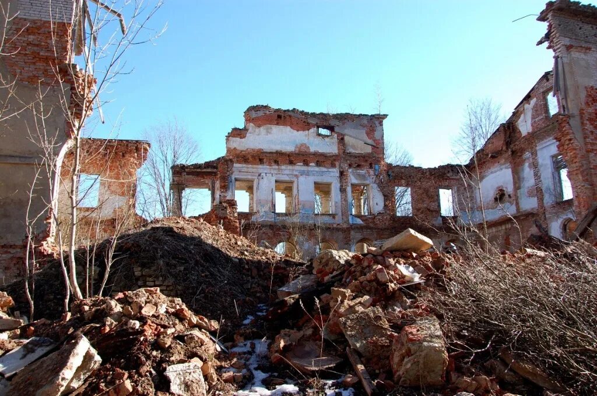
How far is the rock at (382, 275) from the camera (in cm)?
632.4
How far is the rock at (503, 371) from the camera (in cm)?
443.4
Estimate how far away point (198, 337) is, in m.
5.055
